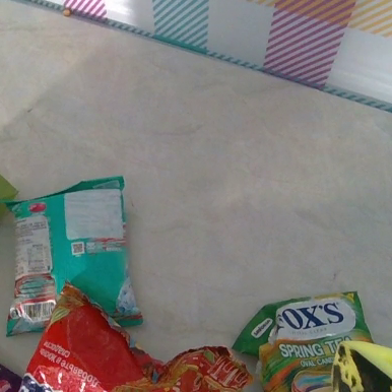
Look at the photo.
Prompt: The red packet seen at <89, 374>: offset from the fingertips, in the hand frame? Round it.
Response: 2 inches to the left, then 6 inches down, then 5 inches forward.

